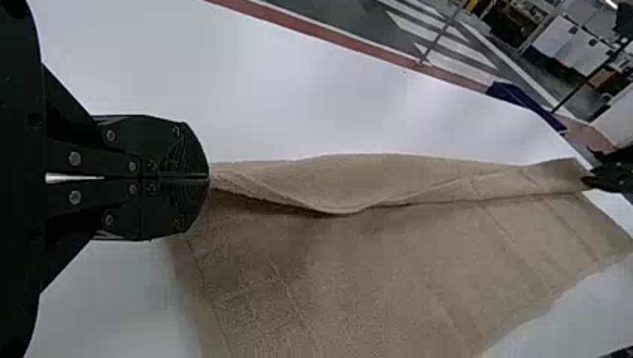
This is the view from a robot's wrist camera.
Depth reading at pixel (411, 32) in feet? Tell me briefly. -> Roughly 14.8 ft from the viewpoint.
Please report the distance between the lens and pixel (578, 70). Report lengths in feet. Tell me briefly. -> 23.9 ft from the camera.
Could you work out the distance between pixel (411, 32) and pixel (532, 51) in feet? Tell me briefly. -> Roughly 16.1 ft in a straight line.
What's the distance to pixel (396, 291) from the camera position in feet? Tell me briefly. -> That's 1.0 ft.
